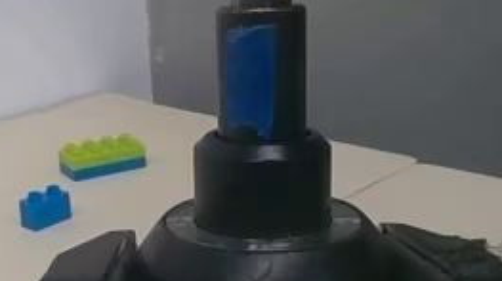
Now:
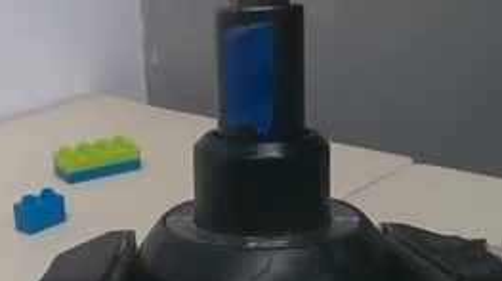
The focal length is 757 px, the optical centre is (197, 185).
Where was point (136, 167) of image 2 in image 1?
[141, 165]
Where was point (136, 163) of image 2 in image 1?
[141, 161]
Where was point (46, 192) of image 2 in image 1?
[52, 188]
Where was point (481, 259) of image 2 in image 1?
on the gripper
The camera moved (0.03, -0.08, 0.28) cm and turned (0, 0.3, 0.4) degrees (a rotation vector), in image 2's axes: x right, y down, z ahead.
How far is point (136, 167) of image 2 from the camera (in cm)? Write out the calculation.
In image 1: (141, 165)
Lens distortion: small
With the camera's turn undone = (141, 165) rotated by (0, -0.3, -0.4) degrees = (137, 165)
Shift in y = 165 - 167 = -2 px, too small to triangulate
Depth ≈ 59.6 cm
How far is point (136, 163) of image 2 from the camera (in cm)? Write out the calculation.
In image 1: (141, 161)
Lens distortion: small
With the camera's turn undone = (141, 161) rotated by (0, -0.3, -0.4) degrees = (137, 161)
Shift in y = 161 - 163 = -2 px, too small to triangulate
Depth ≈ 59.5 cm
